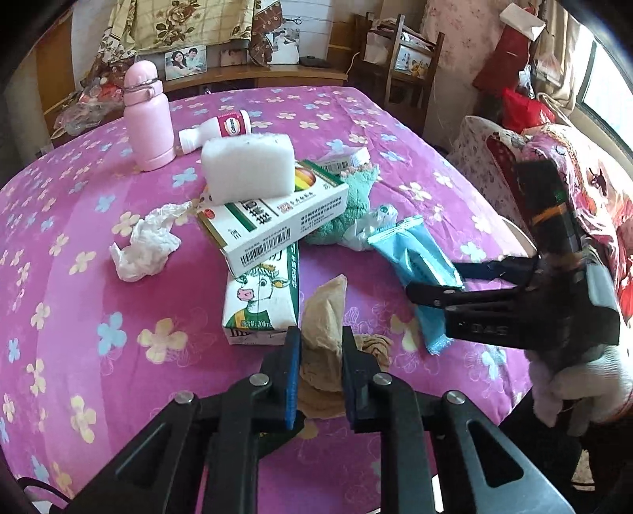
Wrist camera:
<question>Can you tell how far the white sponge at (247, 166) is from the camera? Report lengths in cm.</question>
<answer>~13.6cm</answer>
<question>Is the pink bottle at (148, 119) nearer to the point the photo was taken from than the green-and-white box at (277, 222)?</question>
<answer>no</answer>
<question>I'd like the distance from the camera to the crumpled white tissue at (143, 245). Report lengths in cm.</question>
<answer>~16.8cm</answer>
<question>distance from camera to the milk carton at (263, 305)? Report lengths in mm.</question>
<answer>~149mm</answer>
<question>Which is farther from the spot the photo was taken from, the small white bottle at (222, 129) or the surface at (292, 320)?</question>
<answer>the small white bottle at (222, 129)</answer>
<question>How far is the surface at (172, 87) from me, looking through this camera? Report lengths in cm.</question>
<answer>~84.2cm</answer>
